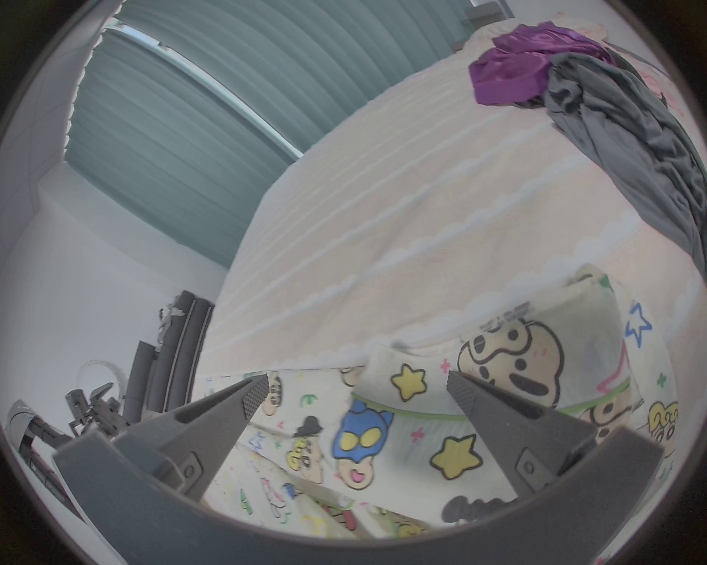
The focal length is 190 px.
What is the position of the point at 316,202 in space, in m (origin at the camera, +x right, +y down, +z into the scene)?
(-0.082, -0.178, 0.394)

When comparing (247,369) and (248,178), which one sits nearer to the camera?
(247,369)

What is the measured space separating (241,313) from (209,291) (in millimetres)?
1947

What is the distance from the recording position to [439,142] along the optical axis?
22.6cm

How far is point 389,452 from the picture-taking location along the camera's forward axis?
0.086 meters

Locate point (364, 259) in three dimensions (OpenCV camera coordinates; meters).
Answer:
(0.012, -0.026, 0.208)

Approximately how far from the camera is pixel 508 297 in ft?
0.337

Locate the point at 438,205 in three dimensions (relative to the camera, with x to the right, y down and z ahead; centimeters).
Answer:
(8.6, -7.9, 17.6)

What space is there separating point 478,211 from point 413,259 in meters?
0.074

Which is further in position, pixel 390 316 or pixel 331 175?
pixel 331 175

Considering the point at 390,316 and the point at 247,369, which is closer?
the point at 390,316

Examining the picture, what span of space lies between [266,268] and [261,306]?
0.346ft

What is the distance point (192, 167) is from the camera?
1123 millimetres

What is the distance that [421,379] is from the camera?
11.0 centimetres

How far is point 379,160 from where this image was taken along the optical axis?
12.20 inches

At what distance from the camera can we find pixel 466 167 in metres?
0.173

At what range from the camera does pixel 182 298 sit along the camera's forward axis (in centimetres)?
151.1

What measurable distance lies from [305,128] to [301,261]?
1.346 meters

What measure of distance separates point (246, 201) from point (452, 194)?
1.824 metres

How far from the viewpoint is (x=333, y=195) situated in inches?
13.88

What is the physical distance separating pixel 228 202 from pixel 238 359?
1.747 metres

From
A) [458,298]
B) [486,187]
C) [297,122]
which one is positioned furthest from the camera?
[297,122]

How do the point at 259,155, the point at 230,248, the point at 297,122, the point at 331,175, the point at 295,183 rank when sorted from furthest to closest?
1. the point at 230,248
2. the point at 259,155
3. the point at 297,122
4. the point at 295,183
5. the point at 331,175
